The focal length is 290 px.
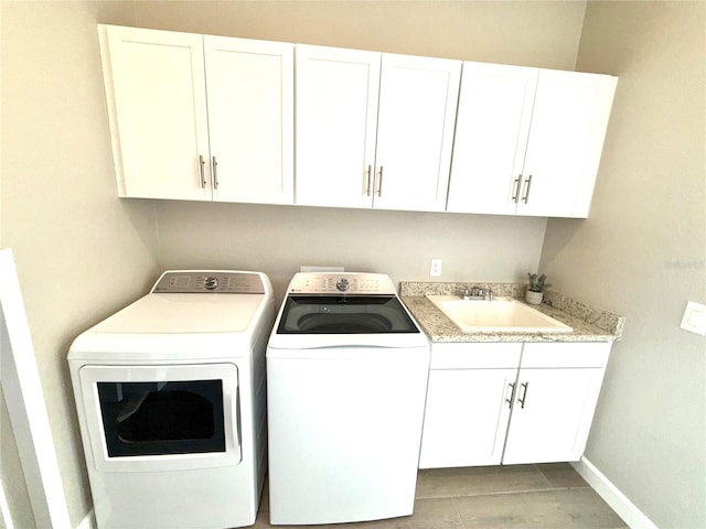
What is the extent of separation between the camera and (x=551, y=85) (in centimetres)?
152

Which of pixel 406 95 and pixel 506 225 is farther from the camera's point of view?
pixel 506 225

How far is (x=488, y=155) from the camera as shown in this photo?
158 centimetres

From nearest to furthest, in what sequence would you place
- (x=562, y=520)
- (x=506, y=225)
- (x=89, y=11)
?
(x=89, y=11)
(x=562, y=520)
(x=506, y=225)

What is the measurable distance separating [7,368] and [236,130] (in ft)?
4.03

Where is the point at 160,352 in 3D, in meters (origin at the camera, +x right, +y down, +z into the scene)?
(-0.71, 0.33, 1.09)

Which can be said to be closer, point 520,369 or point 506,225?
point 520,369

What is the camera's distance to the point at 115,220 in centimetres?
145

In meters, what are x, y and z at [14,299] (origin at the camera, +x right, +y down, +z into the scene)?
(-1.09, 0.11, 0.95)

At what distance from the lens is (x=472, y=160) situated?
158 centimetres

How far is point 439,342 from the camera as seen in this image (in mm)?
1418

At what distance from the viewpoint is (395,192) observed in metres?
1.58

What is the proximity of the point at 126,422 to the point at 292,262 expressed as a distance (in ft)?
3.64

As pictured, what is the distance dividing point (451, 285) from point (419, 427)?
998 millimetres

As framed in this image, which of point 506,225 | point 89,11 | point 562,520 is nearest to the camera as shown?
point 89,11

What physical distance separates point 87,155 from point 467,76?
177 cm

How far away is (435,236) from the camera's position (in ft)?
6.49

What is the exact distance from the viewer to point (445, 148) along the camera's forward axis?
1.55 m

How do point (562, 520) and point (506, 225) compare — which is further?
point (506, 225)

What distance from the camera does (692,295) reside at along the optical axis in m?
1.24

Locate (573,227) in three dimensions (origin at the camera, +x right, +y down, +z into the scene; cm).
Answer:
(136, -23, 182)

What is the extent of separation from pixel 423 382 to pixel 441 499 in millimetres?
820

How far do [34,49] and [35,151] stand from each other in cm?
35
